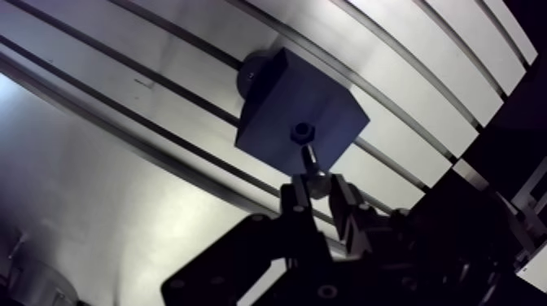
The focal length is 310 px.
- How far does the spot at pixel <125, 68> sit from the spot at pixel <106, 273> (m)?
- It comes to 0.321 metres.
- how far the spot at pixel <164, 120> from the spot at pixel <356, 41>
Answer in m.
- Straight line: 0.199 metres.
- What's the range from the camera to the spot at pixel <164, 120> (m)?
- Looks like 0.303 metres.
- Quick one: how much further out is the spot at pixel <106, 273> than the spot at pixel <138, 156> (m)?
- by 0.106 metres
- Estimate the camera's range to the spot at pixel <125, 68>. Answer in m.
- That's 0.275 metres.
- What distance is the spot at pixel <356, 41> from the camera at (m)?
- 0.260 metres or so.
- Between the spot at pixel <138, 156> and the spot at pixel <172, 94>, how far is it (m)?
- My estimate is 0.077 metres.
